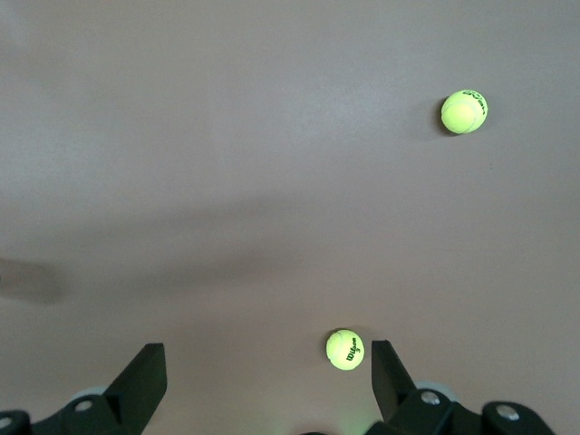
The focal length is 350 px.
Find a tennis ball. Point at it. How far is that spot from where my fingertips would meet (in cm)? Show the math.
Where the fingertips would meet: at (269, 346), depth ≈ 16.4 cm
Tennis ball: at (464, 111), depth ≈ 53.5 cm
Forward = object depth - fingertip depth = 53.5 - 16.4 = 37.1 cm
Right of the fingertips ≈ 27.5 cm
Down from the fingertips ≈ -22.6 cm
Total distance = √(forward² + right² + down²) = √(37.1² + 27.5² + (-22.6)²) = 51.4 cm
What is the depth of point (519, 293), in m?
0.652
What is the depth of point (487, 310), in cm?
65.9
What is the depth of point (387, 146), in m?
0.600
